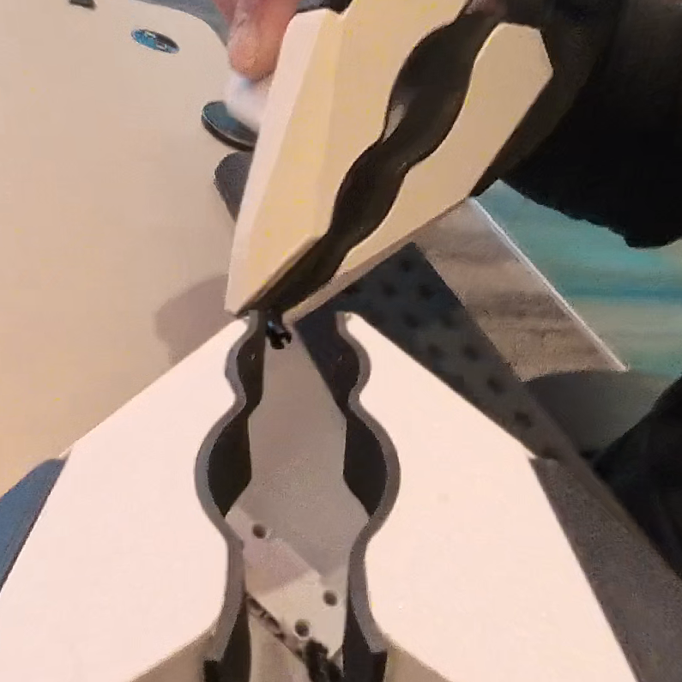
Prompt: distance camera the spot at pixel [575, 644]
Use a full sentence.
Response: From where the picture was taken, the spot at pixel [575, 644] is about 0.07 m away.

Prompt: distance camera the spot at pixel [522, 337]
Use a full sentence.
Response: From where the picture was taken, the spot at pixel [522, 337] is about 1.86 m away.

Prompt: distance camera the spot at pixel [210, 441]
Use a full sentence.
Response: From where the picture was taken, the spot at pixel [210, 441] is about 0.10 m away.

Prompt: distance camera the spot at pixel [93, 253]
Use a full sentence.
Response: From where the picture was taken, the spot at pixel [93, 253] is about 0.32 m away.

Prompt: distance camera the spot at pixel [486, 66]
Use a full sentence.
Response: From where the picture was taken, the spot at pixel [486, 66] is about 0.17 m away.

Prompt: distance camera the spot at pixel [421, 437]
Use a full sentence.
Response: From where the picture was taken, the spot at pixel [421, 437] is about 0.10 m away.

